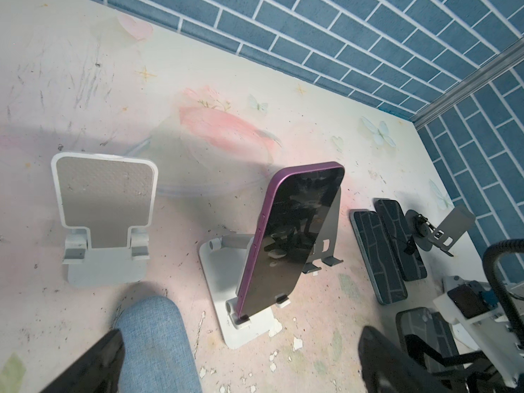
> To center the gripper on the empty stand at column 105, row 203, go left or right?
left
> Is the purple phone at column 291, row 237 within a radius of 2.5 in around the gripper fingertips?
no
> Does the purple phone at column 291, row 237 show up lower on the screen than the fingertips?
no
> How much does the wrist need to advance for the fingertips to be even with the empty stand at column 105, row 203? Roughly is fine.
4 in
